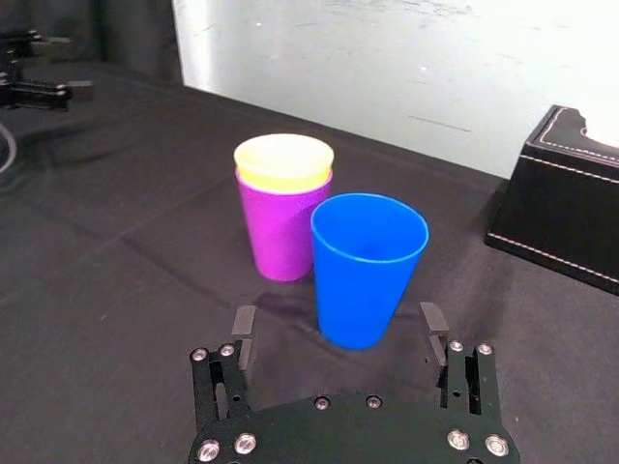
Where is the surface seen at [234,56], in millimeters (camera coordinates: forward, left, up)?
(935, 194, 449)

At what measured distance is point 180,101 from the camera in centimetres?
60.3

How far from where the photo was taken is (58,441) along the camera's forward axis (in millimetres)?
185

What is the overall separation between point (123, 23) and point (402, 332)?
887 mm

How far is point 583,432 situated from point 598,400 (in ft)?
0.090

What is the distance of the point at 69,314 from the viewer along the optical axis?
0.249 m

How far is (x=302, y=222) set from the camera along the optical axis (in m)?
0.246

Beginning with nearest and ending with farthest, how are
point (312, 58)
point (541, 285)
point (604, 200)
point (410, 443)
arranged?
point (410, 443) → point (604, 200) → point (541, 285) → point (312, 58)

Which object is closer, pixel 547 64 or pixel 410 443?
pixel 410 443

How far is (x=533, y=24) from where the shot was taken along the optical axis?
1.838 feet

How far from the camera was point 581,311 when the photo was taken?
0.898 ft

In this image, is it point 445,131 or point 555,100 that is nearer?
point 555,100

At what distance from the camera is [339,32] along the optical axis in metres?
0.745

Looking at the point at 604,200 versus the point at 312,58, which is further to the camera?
the point at 312,58

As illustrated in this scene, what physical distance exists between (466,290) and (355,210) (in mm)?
118

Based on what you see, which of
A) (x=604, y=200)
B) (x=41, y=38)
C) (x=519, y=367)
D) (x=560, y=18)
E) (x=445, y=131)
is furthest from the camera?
(x=445, y=131)

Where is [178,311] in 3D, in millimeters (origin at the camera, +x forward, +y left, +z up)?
(255, 91, -50)

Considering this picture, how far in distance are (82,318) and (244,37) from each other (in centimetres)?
83.1

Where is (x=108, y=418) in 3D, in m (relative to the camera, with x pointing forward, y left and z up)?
(0.195, 0.106, -0.093)

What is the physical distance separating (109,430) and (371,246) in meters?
0.178

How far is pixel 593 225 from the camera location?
27.5 cm

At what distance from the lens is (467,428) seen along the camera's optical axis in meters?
0.113

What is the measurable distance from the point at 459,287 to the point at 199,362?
0.207 m
